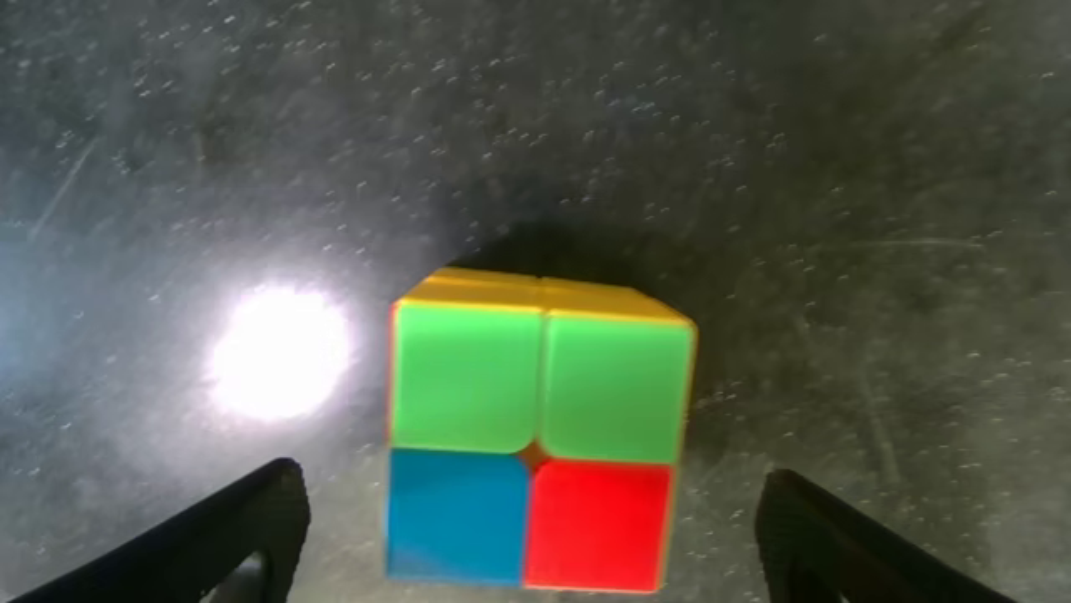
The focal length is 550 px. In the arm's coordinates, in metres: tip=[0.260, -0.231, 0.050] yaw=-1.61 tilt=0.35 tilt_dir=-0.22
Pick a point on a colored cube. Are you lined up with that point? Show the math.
Colored cube: pixel (539, 426)
Spot straight below the gripper: (534, 475)
Offset right in the picture ≈ 0.000 m
Offset up in the picture ≈ 0.013 m
Picture right, in the arm's axes = (cos(yaw), sin(yaw)) = (cos(-1.61), sin(-1.61)) = (-0.039, -0.999)
Picture up, in the arm's axes = (-sin(yaw), cos(yaw)) = (0.999, -0.039)
Move = offset right × picture right + offset up × picture up = 0.000 × (-0.039, -0.999) + 0.013 × (0.999, -0.039) = (0.013, -0.001) m
Goal = tip + move = (0.260, -0.231) + (0.013, -0.001) = (0.273, -0.232) m
Length of the move = √(0.013² + (-0.001)²) = 0.013 m
Lined up (within 0.02 m)? 0.013 < 0.02, so yes
